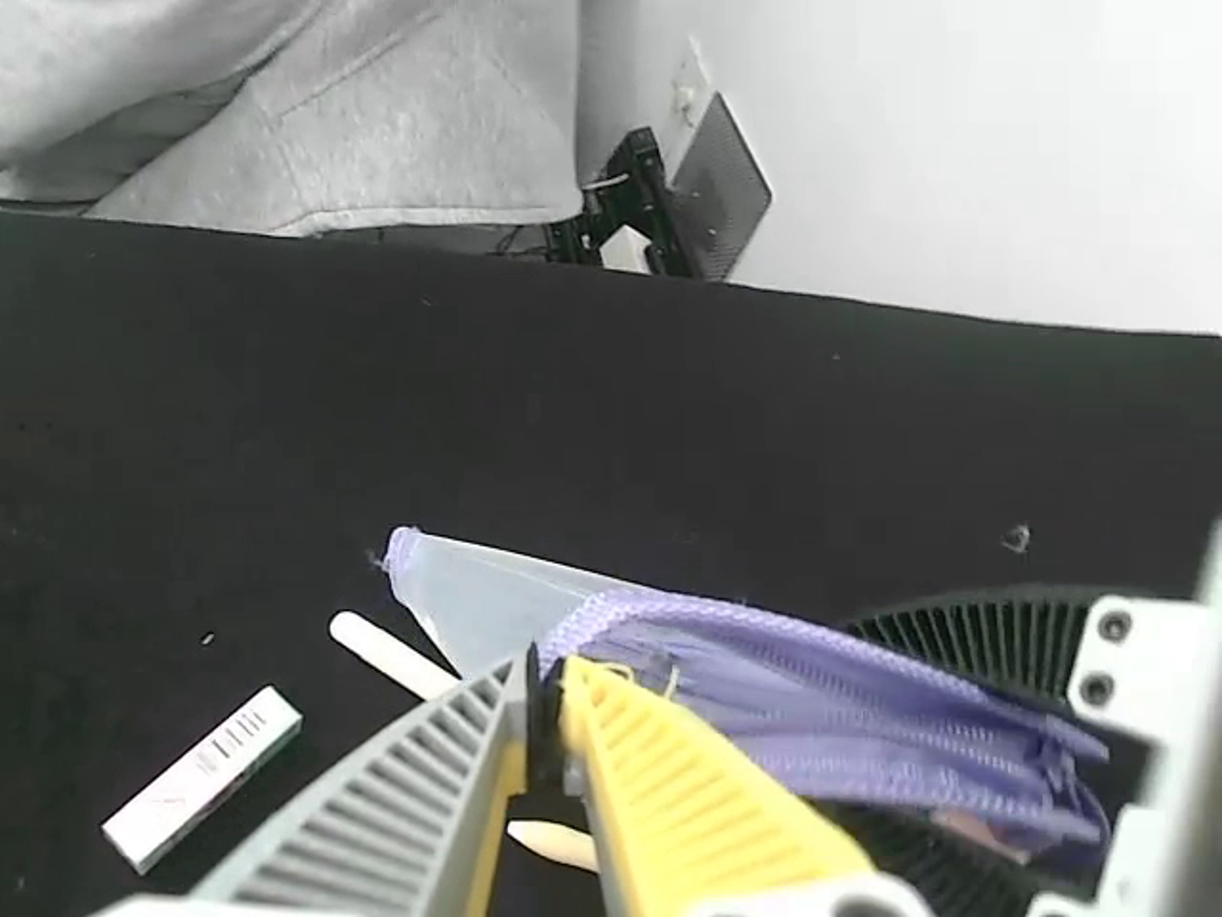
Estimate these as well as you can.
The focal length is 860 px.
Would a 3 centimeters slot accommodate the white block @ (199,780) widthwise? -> Yes
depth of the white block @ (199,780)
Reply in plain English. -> The depth of the white block @ (199,780) is 26.7 centimeters.
